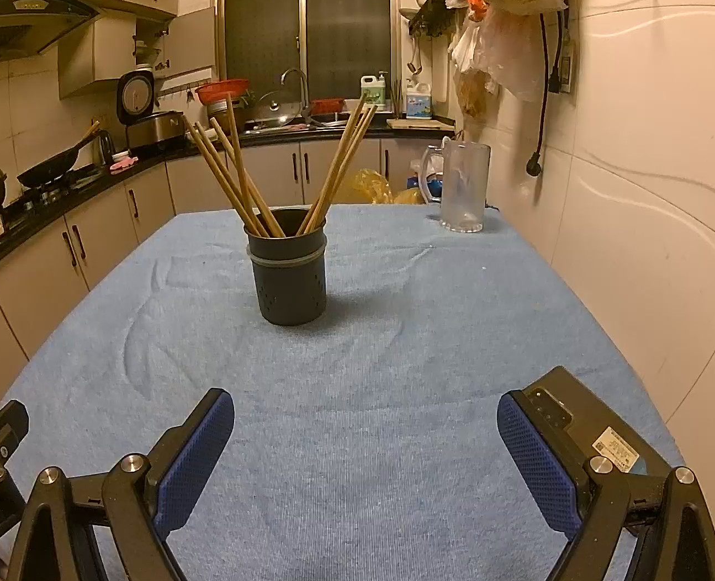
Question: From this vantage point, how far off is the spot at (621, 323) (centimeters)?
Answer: 42.7

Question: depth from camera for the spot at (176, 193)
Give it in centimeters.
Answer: 154.6

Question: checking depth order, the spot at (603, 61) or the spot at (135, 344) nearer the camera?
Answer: spot at (135, 344)

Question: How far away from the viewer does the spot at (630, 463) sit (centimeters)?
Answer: 16.9

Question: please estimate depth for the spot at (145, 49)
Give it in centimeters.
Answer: 139.6

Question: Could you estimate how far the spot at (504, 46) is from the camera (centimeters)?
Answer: 55.4

